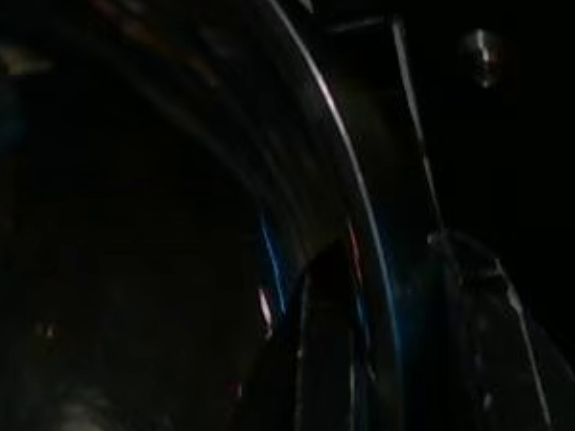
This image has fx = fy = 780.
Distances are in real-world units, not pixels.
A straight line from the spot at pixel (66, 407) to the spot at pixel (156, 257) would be 3.2 centimeters long.
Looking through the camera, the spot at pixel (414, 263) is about 9.1 centimeters away.
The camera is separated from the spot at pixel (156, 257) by 13.9 centimeters.
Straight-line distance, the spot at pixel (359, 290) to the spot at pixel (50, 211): 8.0 centimeters.
